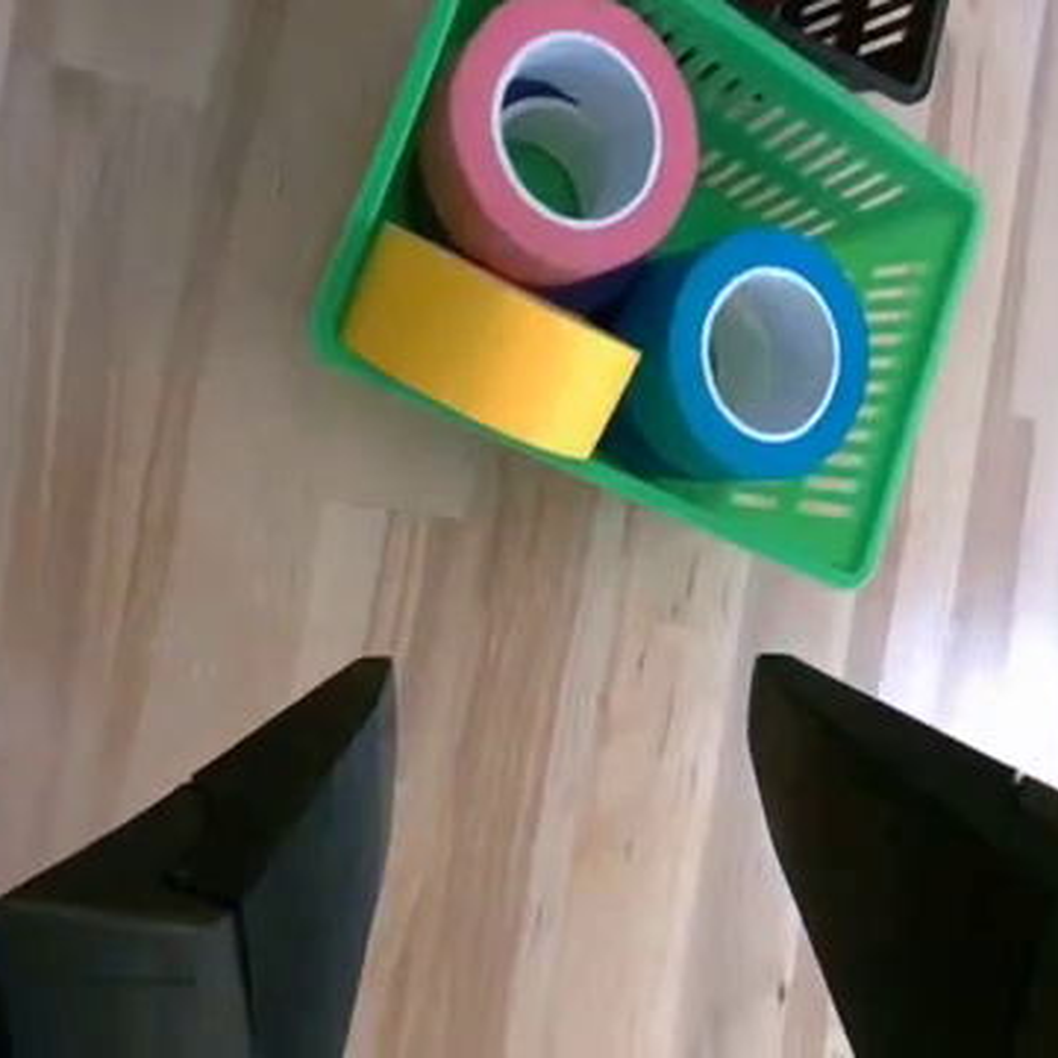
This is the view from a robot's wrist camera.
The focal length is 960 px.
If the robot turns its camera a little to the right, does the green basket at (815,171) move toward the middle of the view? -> Yes
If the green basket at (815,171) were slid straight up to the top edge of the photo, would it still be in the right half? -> Yes
